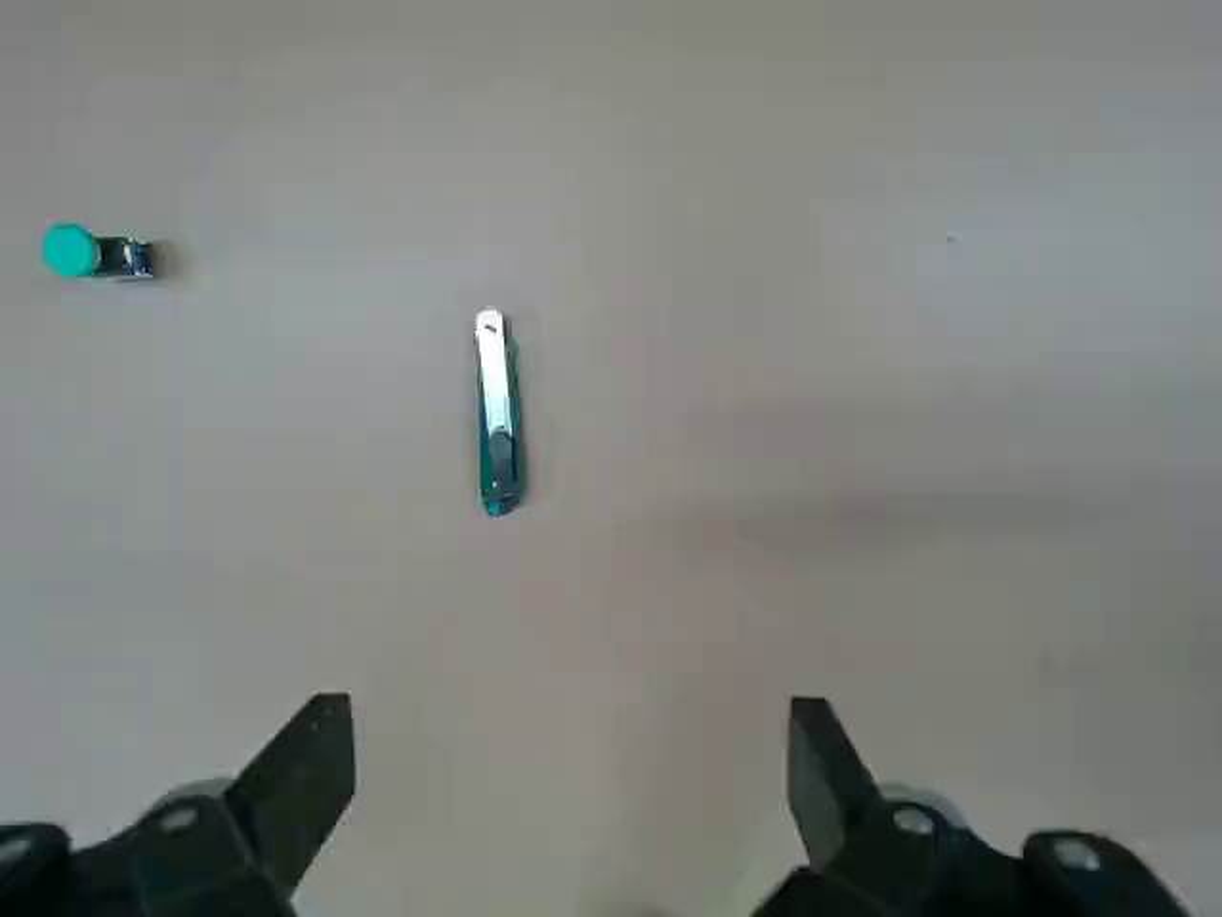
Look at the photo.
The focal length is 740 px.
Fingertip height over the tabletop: 49.0 cm
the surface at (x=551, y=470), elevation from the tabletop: 0.0 cm
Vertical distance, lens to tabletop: 63.6 cm
